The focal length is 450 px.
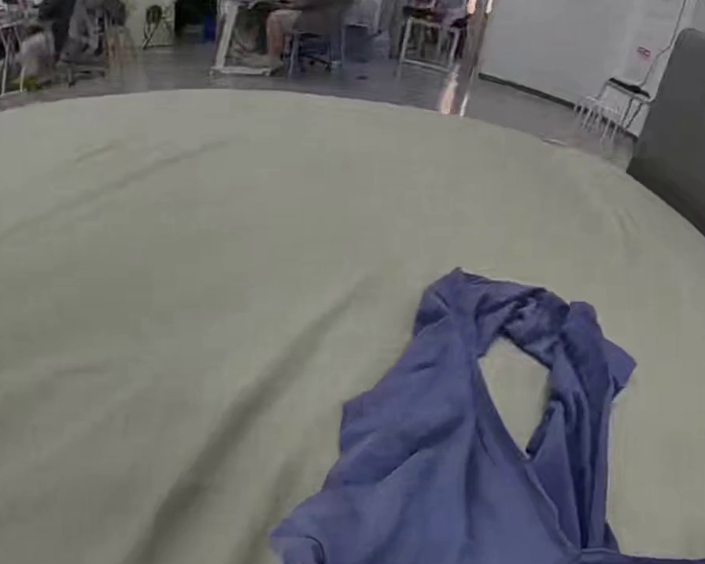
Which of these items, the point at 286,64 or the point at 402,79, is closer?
the point at 286,64

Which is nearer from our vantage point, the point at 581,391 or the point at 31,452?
the point at 31,452

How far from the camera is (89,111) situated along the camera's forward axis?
2.651 feet

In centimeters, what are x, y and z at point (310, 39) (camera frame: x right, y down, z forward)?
(-31.7, -224.3, 380.7)

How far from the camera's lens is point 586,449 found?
265mm

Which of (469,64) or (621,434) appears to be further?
(469,64)

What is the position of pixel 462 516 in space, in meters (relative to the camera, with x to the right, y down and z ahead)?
(0.063, 0.124, 0.217)

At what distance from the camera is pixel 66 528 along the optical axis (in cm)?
17.2

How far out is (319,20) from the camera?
11.364 ft

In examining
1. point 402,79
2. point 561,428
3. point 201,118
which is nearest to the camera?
point 561,428

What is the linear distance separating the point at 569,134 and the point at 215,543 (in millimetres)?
5615

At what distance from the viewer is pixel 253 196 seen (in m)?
0.503

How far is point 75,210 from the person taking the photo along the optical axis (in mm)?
440

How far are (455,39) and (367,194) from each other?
22.949 ft

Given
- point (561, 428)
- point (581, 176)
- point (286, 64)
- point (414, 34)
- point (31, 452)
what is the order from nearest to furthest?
point (31, 452) < point (561, 428) < point (581, 176) < point (286, 64) < point (414, 34)

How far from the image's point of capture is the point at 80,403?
23.8 centimetres

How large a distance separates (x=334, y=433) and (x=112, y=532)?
140 mm

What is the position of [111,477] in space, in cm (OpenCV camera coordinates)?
(-13.2, 10.1, 20.3)

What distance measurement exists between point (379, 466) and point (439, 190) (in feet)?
1.502

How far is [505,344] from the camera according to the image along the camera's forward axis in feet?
1.173

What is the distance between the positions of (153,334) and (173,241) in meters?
0.132

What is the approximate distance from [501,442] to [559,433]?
50mm

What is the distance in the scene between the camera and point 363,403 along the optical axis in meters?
0.274
